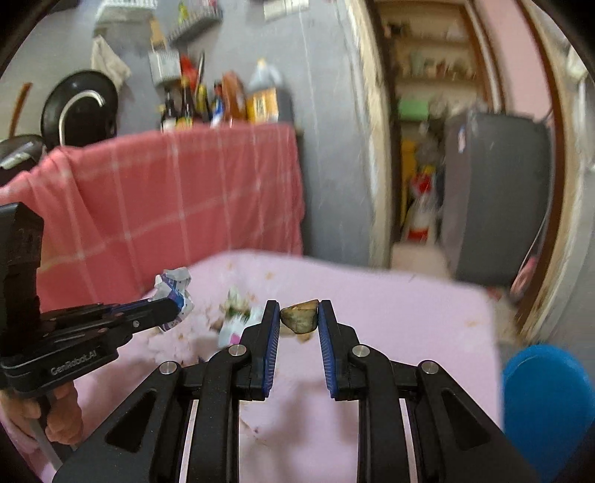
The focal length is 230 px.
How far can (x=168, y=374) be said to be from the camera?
0.06m

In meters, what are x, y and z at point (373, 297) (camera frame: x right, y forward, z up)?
(0.093, 0.256, -0.059)

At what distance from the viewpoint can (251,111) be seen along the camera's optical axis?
60.9cm

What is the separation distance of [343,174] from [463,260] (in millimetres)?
752

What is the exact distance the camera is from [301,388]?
6.09 inches

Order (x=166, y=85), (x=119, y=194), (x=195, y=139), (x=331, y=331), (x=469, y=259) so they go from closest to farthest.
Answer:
(x=331, y=331) → (x=119, y=194) → (x=195, y=139) → (x=166, y=85) → (x=469, y=259)

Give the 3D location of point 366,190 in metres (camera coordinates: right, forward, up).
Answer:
(0.215, 0.646, 0.171)

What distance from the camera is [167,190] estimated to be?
31.5 centimetres

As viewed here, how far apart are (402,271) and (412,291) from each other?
1026mm

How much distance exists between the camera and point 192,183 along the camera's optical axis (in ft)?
1.16

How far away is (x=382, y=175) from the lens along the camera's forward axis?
61.5cm

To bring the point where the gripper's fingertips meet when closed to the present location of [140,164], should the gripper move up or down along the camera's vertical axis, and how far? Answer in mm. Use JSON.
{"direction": "up", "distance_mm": 157}

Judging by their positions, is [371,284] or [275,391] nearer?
[275,391]

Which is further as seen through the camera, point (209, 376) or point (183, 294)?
point (183, 294)

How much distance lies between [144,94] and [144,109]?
0.229 feet

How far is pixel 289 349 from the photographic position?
199mm

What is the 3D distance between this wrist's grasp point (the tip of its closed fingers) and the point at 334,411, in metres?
0.09

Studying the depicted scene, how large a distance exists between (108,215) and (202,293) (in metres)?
0.18

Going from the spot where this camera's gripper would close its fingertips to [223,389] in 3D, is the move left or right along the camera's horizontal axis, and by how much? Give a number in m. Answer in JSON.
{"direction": "left", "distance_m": 0.023}

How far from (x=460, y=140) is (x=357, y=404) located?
1.12 m

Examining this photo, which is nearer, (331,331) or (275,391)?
(331,331)

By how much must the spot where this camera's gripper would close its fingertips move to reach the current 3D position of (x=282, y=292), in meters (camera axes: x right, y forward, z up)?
(-0.018, 0.166, -0.021)

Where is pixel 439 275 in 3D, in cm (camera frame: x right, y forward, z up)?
(78.7, 106.4, -15.2)

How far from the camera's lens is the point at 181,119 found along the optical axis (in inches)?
23.86

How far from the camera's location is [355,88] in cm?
52.1

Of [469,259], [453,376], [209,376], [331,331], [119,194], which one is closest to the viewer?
[209,376]

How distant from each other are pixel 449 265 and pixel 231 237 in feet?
3.75
